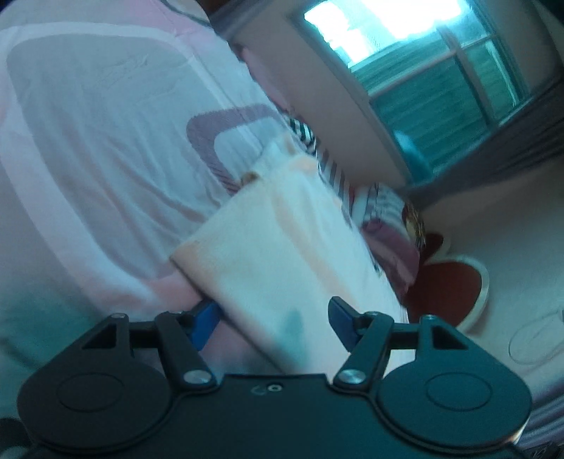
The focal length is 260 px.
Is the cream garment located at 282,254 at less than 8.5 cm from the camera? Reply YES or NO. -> NO
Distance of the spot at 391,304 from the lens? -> around 41.5 cm
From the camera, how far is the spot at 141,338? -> around 8.6 cm
